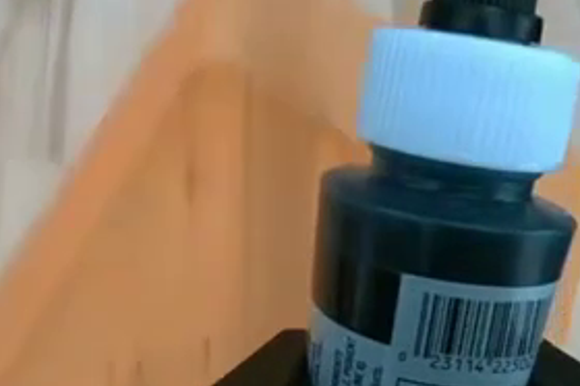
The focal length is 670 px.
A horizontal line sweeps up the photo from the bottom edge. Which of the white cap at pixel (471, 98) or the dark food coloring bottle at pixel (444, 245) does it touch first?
the dark food coloring bottle
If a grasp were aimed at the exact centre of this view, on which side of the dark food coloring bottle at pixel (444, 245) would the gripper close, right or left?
left
